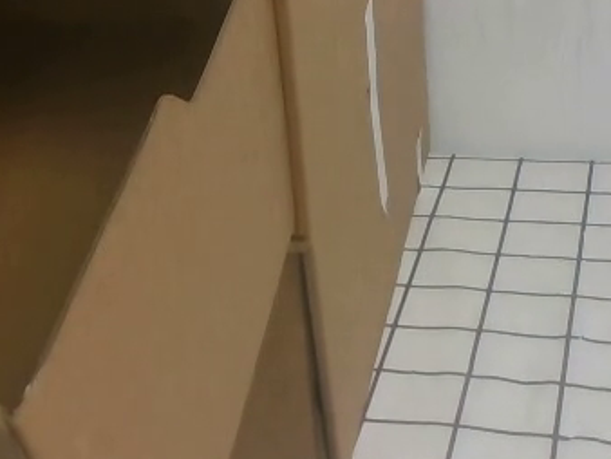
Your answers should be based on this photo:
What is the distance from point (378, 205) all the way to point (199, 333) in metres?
0.265

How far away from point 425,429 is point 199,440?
0.767ft

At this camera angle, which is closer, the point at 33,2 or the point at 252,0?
the point at 252,0

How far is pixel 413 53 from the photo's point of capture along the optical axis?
659mm

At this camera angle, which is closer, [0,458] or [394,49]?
[0,458]

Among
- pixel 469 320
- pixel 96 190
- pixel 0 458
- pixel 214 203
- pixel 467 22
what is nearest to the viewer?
pixel 0 458

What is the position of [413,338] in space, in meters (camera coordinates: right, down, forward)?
(0.058, 0.059, 0.587)

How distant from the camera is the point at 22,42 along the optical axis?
54.3 cm

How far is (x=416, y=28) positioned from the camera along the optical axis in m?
0.672

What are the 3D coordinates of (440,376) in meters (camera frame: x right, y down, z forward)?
(0.069, 0.076, 0.558)

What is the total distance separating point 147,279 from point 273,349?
0.177 metres

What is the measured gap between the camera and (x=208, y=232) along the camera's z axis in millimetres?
314

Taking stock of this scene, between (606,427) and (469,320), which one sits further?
(469,320)

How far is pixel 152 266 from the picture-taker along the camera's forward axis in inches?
10.73

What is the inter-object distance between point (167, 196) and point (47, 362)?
0.236 feet

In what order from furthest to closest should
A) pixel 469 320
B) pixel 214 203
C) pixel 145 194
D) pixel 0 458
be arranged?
pixel 469 320 > pixel 214 203 > pixel 145 194 > pixel 0 458

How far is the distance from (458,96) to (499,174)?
0.195 ft

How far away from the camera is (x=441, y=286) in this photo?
62.6cm

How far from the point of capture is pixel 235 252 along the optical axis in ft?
1.119

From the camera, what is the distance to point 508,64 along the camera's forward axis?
0.712 metres

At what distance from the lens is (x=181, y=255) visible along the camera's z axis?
293 millimetres

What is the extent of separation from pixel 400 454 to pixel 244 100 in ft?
0.765

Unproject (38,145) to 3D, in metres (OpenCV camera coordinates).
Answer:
(-0.115, -0.036, 0.478)
